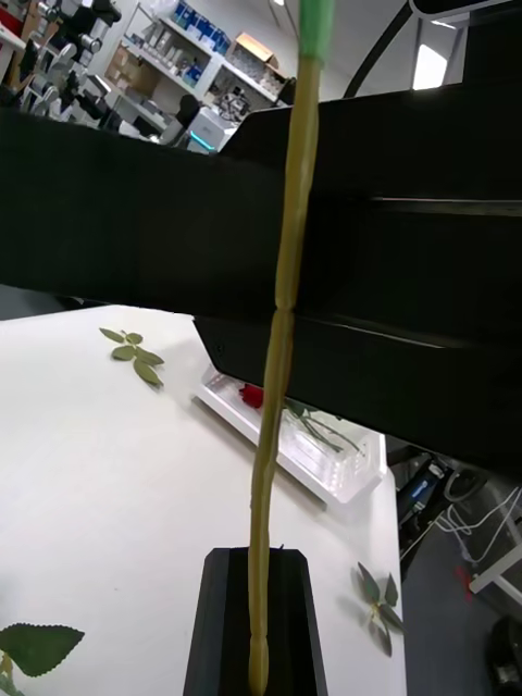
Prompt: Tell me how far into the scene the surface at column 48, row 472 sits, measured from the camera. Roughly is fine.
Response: 453 millimeters

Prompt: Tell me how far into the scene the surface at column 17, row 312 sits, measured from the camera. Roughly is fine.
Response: 1918 millimeters

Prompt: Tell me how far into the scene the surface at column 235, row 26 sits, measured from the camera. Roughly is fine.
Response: 5273 millimeters

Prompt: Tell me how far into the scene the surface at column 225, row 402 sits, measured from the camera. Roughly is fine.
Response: 731 millimeters

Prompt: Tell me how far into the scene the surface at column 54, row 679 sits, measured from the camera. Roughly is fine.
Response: 315 millimeters

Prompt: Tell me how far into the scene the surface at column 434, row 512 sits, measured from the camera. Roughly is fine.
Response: 1155 millimeters

